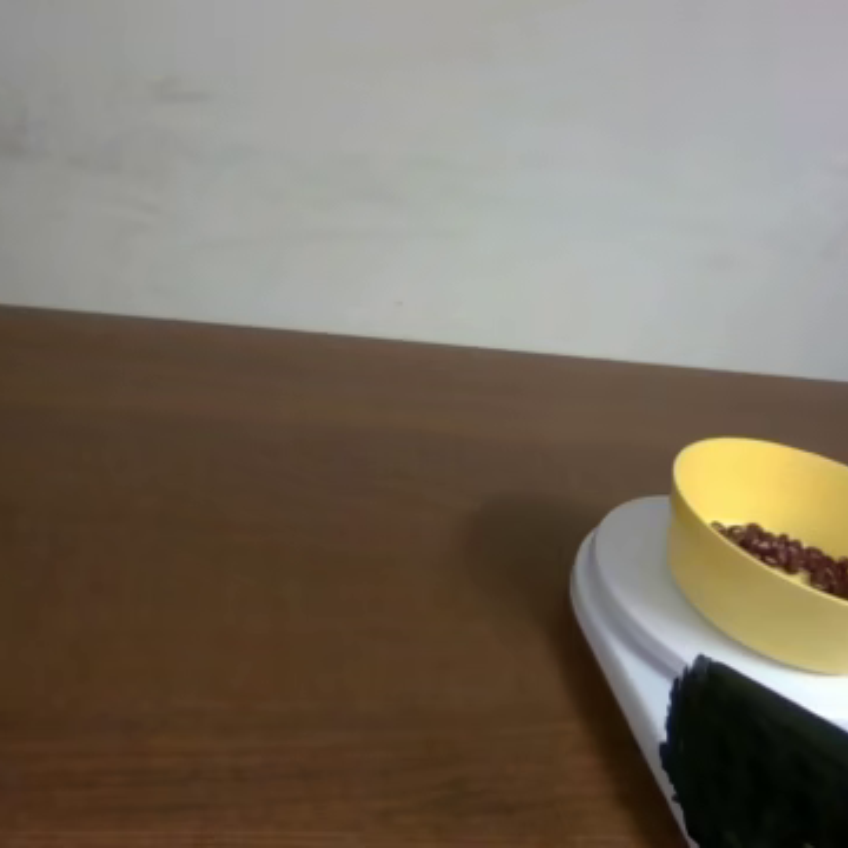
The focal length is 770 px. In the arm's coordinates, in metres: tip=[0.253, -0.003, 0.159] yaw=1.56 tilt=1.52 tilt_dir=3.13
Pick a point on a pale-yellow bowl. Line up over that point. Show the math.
Pale-yellow bowl: at (747, 481)
Going straight down, the gripper lands: below the picture
Error right in the picture ≈ 0.218 m
Error up in the picture ≈ 0.245 m
Picture right, in the arm's axes = (cos(yaw), sin(yaw)) = (cos(1.56), sin(1.56)) = (0.011, 1.000)
Picture up, in the arm's axes = (-sin(yaw), cos(yaw)) = (-1.000, 0.011)
Move = error right * picture right + error up * picture up = 0.218 * (0.011, 1.000) + 0.245 * (-1.000, 0.011) = (-0.243, 0.221) m
New position = tip + move = (0.253, -0.003) + (-0.243, 0.221) = (0.010, 0.218) m
Distance to move = sqrt((-0.243)^2 + 0.221^2) = 0.328 m
Lined up before moving (within 0.02 m)? 0.328 >= 0.02, so no
